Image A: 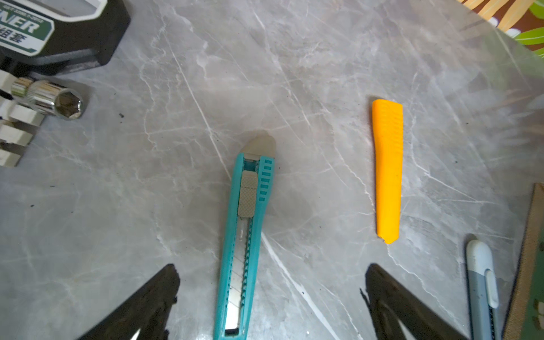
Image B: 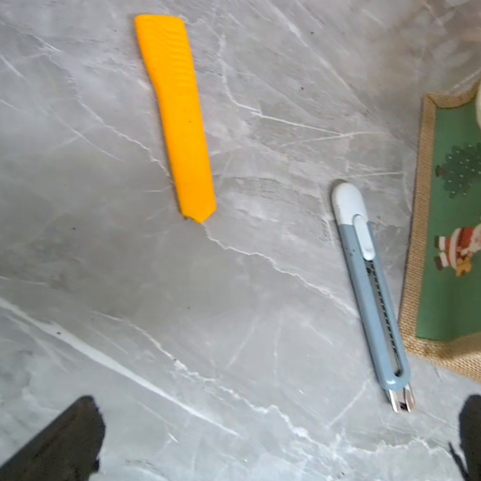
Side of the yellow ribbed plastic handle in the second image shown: left.
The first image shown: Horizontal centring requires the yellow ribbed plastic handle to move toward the left.
